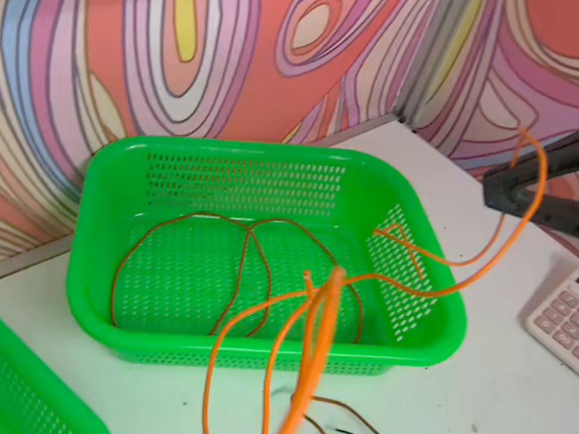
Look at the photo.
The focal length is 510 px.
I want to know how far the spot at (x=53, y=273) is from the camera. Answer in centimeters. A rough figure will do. Somewhere near 54 centimeters.
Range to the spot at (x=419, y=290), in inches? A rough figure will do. Somewhere near 23 inches.
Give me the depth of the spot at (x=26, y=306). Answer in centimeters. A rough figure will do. The camera is 51 centimeters from the spot at (x=26, y=306).
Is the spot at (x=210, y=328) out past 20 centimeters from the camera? Yes
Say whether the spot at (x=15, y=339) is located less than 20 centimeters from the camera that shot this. No
